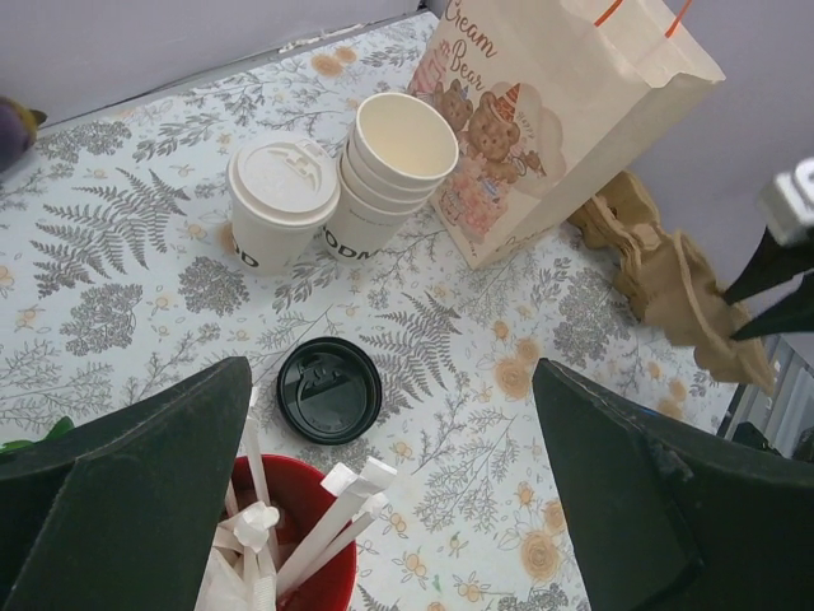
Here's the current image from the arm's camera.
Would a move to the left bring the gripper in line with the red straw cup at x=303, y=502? Yes
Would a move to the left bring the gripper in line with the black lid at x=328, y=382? Yes
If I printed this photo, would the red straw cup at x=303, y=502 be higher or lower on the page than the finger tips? Lower
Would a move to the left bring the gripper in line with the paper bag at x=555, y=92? No
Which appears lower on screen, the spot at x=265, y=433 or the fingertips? The spot at x=265, y=433
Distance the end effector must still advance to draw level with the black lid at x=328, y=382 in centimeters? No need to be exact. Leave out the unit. 15
